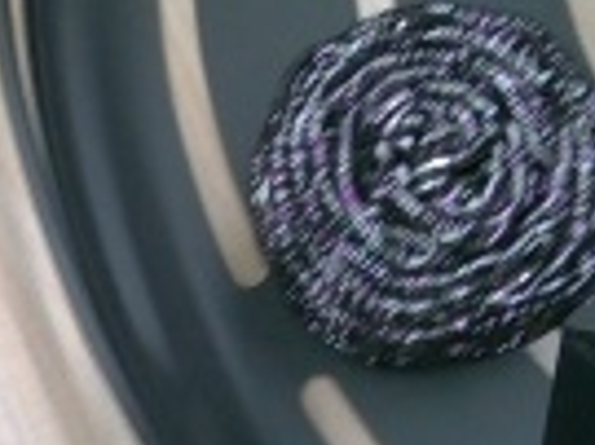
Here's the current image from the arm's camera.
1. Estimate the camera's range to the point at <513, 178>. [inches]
6.1 inches
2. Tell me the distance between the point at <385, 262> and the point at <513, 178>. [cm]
2.2 centimetres
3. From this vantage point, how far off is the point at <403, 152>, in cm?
15.7 centimetres
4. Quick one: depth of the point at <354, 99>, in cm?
16.0 centimetres
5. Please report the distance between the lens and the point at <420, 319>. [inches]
6.1 inches
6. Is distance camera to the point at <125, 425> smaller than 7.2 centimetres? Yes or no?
No
